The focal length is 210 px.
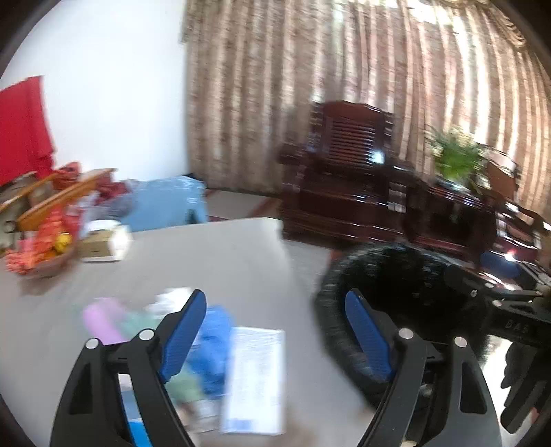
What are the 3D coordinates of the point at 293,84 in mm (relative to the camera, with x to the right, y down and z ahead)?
(164, -1370, 1576)

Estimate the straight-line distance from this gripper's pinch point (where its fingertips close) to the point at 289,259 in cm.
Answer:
29.3

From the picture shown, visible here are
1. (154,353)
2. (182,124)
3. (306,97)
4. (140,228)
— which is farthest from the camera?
(182,124)

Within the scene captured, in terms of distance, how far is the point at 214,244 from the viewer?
0.453 m

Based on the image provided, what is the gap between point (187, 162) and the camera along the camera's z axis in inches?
93.59

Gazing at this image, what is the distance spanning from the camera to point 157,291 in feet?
1.048

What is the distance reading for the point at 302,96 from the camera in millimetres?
1606

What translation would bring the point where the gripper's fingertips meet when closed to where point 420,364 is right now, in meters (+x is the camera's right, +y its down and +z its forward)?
(0.050, 0.011, -0.081)

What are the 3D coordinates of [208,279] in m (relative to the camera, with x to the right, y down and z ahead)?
(-0.120, 0.080, 0.357)

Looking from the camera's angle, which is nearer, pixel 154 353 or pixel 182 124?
pixel 154 353

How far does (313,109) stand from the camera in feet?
4.884

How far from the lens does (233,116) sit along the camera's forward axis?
1.881 meters

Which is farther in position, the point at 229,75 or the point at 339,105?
the point at 229,75

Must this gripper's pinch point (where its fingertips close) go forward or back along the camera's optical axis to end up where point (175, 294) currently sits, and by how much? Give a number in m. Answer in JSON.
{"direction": "forward", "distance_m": 0.093}

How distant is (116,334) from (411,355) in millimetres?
271

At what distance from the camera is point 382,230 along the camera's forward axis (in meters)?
1.124

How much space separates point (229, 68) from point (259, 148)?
0.962 m

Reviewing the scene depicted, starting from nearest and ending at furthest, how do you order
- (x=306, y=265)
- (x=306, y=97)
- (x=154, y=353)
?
(x=154, y=353) < (x=306, y=265) < (x=306, y=97)

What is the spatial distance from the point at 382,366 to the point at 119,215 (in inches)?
29.21

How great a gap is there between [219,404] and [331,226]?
1.158m

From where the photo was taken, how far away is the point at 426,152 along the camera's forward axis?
1.395 meters

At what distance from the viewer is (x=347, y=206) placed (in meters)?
1.152

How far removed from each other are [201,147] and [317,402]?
8.238 ft

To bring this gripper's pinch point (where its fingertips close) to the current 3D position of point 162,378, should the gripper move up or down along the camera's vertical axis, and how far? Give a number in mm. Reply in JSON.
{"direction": "down", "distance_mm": 17}

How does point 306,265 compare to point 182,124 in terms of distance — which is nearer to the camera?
point 306,265

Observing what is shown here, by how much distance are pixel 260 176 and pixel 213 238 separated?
1726 mm

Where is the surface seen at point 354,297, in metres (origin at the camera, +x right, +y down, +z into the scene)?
(0.041, 0.033, 0.102)
